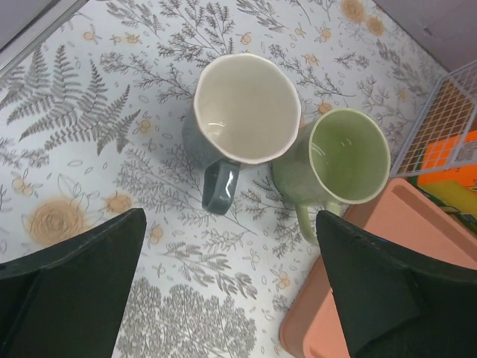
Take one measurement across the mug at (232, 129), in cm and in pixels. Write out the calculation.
Real size ≈ 6.7 cm
Edge pixels: (195, 93), (265, 161)
Apparent size = √((265 − 195)² + (161 − 93)²) = 98 px
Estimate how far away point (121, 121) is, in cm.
29.1
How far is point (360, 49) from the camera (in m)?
0.397
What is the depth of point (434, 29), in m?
0.429
